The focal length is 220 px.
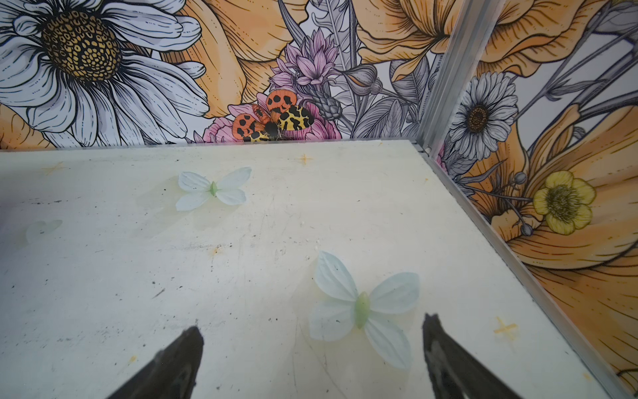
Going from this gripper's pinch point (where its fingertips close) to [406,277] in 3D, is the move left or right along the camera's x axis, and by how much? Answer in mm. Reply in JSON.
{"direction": "right", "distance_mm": 94}

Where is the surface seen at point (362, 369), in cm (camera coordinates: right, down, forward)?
(3.8, 11.4, 17.1)

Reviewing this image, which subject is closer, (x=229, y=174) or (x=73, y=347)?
(x=73, y=347)

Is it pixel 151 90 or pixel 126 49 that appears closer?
pixel 126 49

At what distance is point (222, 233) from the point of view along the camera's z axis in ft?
0.84

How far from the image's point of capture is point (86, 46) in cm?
31.7

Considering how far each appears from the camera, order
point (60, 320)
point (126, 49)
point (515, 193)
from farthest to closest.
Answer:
point (126, 49)
point (515, 193)
point (60, 320)

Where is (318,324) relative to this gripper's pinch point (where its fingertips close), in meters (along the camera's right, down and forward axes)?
(0.006, 0.042, 0.098)

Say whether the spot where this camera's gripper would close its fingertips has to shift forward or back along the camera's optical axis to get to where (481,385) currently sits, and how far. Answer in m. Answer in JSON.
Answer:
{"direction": "back", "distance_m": 0.032}

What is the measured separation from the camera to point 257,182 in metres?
0.32

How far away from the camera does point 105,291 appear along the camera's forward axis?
0.21 m

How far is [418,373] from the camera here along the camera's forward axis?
170mm

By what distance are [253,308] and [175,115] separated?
0.36 metres

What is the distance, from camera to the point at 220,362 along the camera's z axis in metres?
0.17

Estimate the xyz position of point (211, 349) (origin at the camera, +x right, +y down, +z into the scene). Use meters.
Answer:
(-0.080, 0.104, 0.177)

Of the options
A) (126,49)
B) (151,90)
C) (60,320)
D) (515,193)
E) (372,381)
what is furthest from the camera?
(151,90)

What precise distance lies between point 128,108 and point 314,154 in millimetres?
320

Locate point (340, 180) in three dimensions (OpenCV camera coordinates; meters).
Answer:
(0.040, -0.040, 0.330)

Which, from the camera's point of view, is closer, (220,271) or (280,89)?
(220,271)

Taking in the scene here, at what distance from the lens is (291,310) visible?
0.657 ft

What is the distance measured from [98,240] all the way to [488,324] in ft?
1.31

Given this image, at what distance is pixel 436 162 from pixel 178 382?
1.653 ft

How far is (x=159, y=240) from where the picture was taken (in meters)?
0.25

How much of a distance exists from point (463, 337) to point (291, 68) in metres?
0.40

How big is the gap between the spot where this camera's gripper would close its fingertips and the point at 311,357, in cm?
10.0

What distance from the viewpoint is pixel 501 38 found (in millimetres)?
310

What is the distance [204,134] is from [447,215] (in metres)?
0.42
